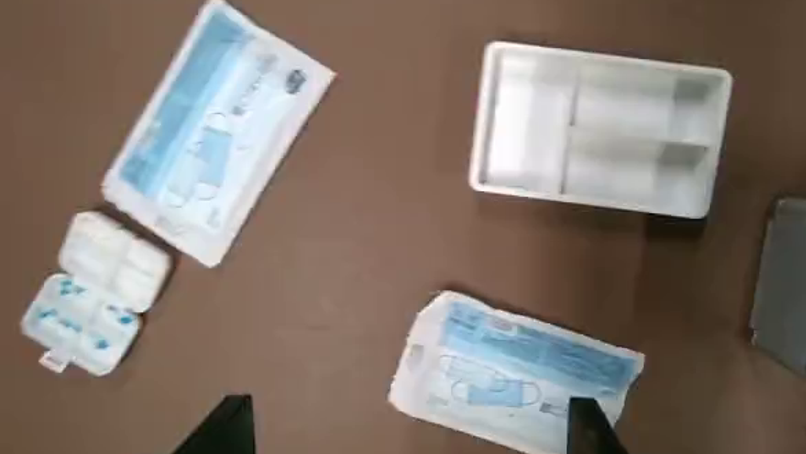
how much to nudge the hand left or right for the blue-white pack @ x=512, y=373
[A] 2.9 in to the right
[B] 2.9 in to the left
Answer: A
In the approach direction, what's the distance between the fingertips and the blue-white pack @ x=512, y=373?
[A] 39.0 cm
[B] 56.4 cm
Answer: A
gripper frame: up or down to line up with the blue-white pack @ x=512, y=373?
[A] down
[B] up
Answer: A
